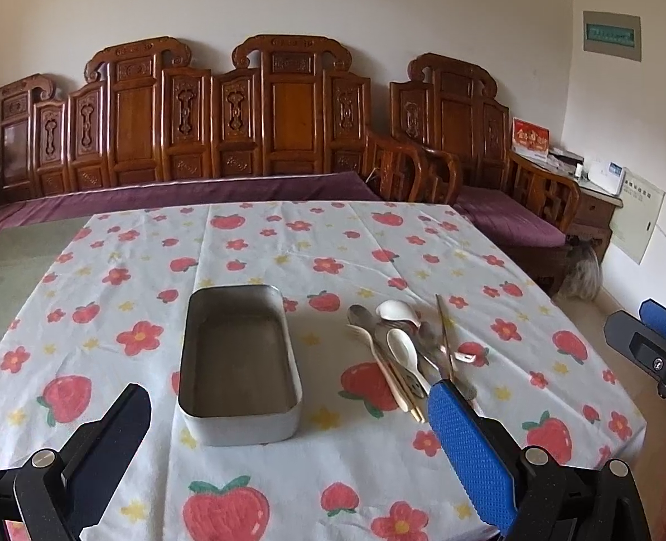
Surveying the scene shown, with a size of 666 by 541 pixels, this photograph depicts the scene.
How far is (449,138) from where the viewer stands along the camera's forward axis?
61.03 inches

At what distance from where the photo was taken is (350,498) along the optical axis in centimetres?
27.2

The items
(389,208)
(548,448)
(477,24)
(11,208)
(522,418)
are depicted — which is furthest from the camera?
(477,24)

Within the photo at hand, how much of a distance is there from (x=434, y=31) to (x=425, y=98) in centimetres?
38.2

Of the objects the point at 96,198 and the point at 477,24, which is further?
the point at 477,24

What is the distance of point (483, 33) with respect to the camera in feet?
4.53

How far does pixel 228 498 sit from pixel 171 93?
1.50 m

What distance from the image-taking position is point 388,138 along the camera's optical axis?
1.32 metres

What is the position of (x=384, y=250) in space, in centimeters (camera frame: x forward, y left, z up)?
(69.1, -10.5, 4.0)

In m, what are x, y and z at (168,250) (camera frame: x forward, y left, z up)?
(0.618, 0.321, 0.042)

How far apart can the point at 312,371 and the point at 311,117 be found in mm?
1268

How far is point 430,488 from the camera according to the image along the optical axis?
0.932 feet

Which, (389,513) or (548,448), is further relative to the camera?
(548,448)

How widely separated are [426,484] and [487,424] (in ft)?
0.88

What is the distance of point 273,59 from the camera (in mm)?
1275

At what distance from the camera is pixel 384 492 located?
27.9 centimetres

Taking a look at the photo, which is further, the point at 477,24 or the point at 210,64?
the point at 477,24

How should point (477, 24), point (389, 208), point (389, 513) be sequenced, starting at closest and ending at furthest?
point (389, 513), point (389, 208), point (477, 24)

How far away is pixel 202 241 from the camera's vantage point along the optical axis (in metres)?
0.66

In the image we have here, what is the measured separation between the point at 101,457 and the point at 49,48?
192.1cm

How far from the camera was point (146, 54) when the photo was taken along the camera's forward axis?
1.12m

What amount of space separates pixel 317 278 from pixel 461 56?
5.153 feet

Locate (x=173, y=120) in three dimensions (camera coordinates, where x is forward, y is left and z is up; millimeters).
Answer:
(1267, 665, 664)
